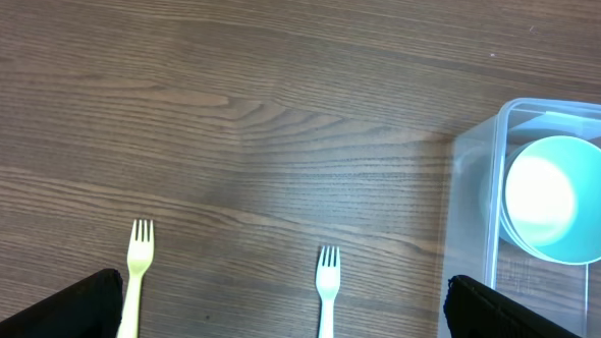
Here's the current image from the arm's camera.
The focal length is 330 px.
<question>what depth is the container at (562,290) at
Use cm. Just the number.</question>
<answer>36</answer>
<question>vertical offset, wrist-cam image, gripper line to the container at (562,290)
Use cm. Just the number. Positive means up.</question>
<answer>-21</answer>
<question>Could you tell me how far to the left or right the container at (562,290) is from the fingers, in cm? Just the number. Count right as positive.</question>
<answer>30</answer>
